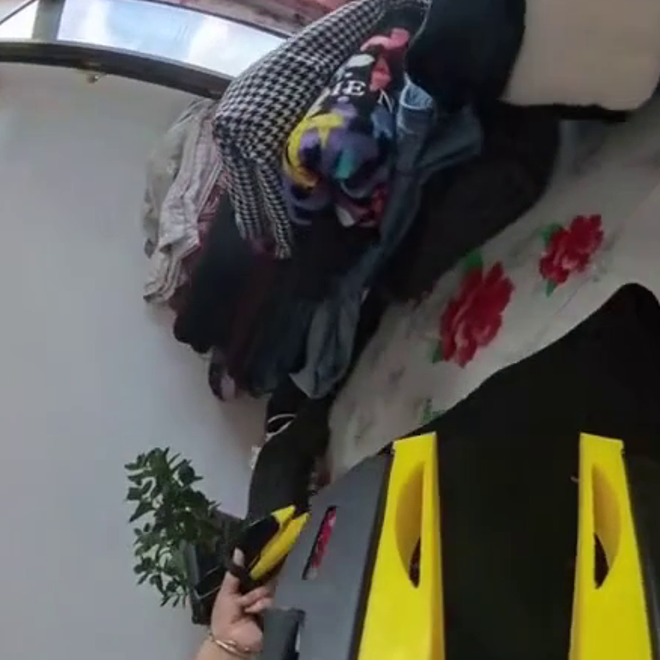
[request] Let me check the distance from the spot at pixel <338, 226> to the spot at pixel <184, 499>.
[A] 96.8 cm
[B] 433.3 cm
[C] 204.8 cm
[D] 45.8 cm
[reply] A
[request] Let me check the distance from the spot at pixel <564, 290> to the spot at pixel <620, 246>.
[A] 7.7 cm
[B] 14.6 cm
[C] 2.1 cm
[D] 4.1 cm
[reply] A
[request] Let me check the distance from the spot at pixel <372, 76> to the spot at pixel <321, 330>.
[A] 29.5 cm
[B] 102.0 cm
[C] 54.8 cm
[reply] C
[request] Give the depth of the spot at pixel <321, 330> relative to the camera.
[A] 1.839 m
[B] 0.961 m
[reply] B
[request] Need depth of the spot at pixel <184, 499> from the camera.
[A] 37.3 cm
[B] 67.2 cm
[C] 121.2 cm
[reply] C
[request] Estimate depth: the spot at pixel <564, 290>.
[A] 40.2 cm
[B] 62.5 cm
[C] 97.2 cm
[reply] A
